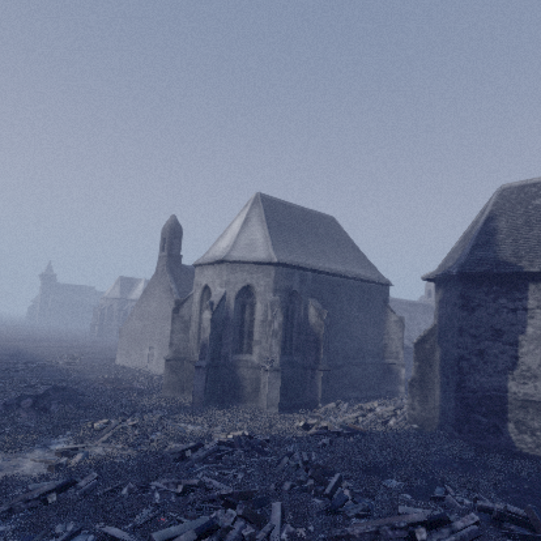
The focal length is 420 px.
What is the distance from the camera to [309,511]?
366 inches

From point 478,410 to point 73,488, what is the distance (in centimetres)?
1371

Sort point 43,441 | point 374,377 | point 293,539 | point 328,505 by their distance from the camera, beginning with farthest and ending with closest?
point 374,377 > point 43,441 > point 328,505 > point 293,539

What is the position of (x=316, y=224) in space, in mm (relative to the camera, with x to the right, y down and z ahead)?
(3145, -2997, 27308)

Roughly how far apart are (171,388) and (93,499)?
1334 centimetres

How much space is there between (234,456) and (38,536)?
5948 mm

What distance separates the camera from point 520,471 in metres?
13.2

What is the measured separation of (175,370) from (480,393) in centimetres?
1521

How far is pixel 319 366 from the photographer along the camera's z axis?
21.9 m

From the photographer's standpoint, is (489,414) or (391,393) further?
(391,393)

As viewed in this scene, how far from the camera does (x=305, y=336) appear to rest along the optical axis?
901 inches

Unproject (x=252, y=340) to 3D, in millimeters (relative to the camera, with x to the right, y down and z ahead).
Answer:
(-826, 3672, 21860)

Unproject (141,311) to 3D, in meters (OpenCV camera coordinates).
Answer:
(-10.98, 3.65, 37.47)

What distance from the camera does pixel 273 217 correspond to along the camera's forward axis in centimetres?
2468

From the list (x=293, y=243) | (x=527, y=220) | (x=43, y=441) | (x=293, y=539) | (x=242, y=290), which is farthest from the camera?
(x=293, y=243)

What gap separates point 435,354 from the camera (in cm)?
1921

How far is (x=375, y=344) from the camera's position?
26.6m

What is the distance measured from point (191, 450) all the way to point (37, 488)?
453 centimetres

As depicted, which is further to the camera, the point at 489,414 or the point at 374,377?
the point at 374,377

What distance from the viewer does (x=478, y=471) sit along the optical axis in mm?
12577

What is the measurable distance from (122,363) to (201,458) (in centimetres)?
2811

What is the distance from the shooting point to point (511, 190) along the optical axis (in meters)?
18.5

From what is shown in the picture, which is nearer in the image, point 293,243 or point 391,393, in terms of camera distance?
point 293,243
